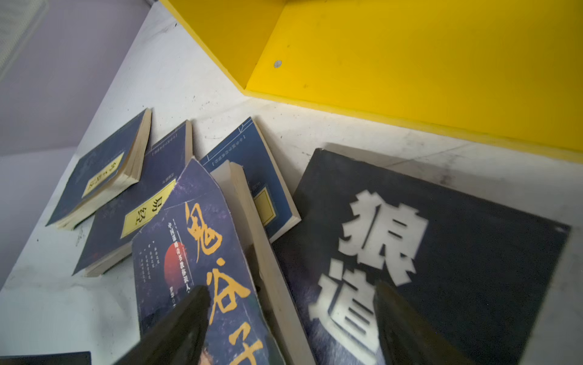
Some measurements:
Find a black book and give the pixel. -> column 473, row 240
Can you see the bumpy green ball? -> No.
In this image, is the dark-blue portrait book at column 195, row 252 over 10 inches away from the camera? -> No.
